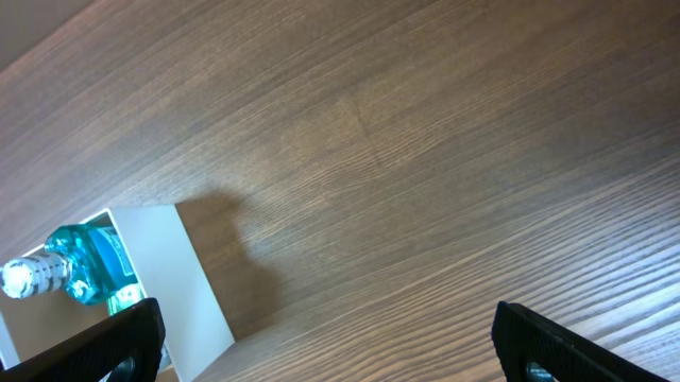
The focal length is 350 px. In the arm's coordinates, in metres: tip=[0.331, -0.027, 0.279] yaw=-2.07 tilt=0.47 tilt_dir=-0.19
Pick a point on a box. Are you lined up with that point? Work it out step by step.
Box: pixel (154, 238)
Going straight down, the gripper lands at: (378, 226)
Offset right in the image: about -0.231 m
Offset up in the image: about -0.012 m
Image right, in the arm's axes = (cos(yaw), sin(yaw)) = (cos(-2.07), sin(-2.07)) = (-0.479, -0.878)
Image up, in the arm's axes = (-sin(yaw), cos(yaw)) = (0.878, -0.479)
Move = offset right * image right + offset up * image up = -0.231 * (-0.479, -0.878) + (-0.012) * (0.878, -0.479) = (0.100, 0.209) m
Goal = tip + move = (0.331, -0.027) + (0.100, 0.209) = (0.431, 0.182) m
Distance to move = sqrt(0.100^2 + 0.209^2) = 0.232 m
Lined up (within 0.02 m)? 0.232 >= 0.02, so no
